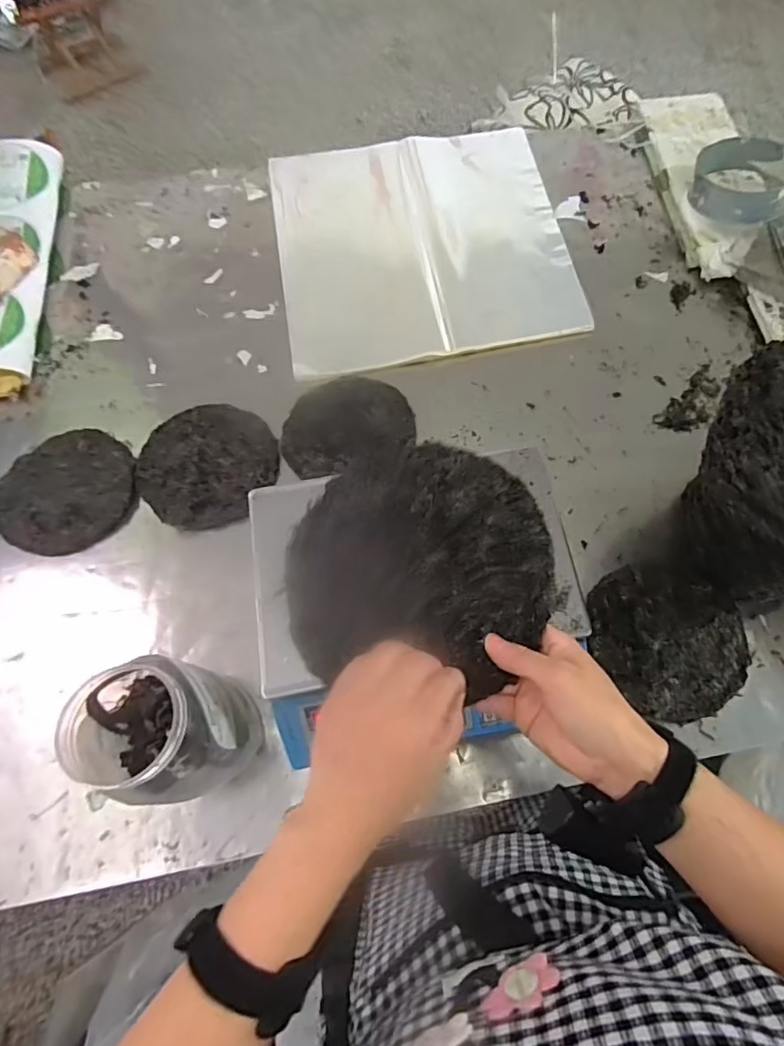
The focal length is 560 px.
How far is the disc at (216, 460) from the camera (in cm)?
82.1
